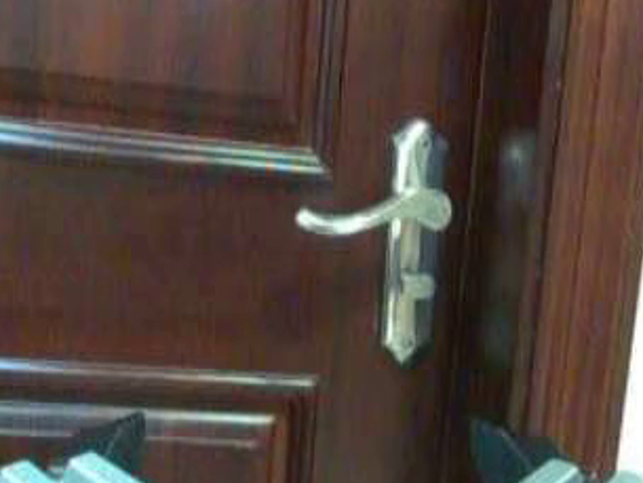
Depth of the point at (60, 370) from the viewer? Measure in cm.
50.8 centimeters
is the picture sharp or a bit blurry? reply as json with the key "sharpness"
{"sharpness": "a bit blurry"}
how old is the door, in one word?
unknown
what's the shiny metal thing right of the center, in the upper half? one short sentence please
it's a silver lever handle on a long metal plate.
